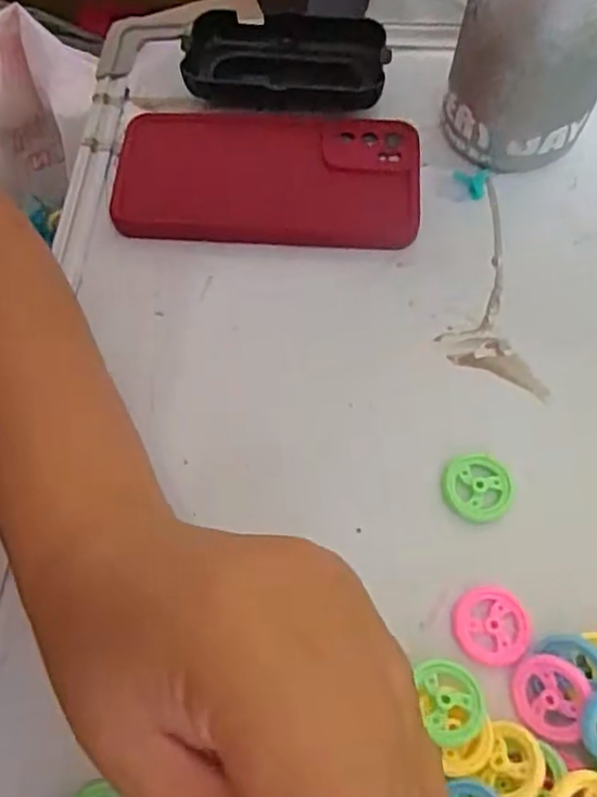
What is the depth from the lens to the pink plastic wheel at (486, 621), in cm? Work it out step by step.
Opposite edges: (451, 626), (532, 626)
True size across the line of sight ≈ 3.2 cm
Size in pixels = 532 − 451 = 81 px
Focal length ≈ 660 px
Distance = focal length × true size ÷ size in pixels = 660 × 3.2 ÷ 81 = 26.1 cm
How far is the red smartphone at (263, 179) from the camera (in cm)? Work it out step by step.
Opposite edges: (114, 170), (421, 187)
True size across the line of sight ≈ 16.3 cm
Size in pixels = √((421 − 114)² + (187 − 170)²) = 307 px
Distance = focal length × true size ÷ size in pixels = 660 × 16.3 ÷ 307 = 35.0 cm
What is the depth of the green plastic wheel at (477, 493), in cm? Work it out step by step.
Opposite edges: (440, 488), (514, 488)
True size across the line of sight ≈ 3.2 cm
Size in pixels = 514 − 440 = 74 px
Distance = focal length × true size ÷ size in pixels = 660 × 3.2 ÷ 74 = 28.5 cm
